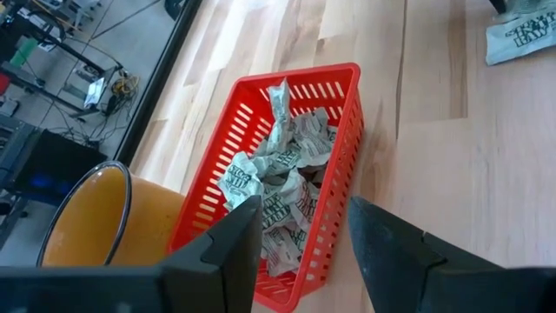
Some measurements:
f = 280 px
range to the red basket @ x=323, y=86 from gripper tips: 0.120 m
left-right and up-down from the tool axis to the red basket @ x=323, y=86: right: 0.021 m, up: 0.035 m
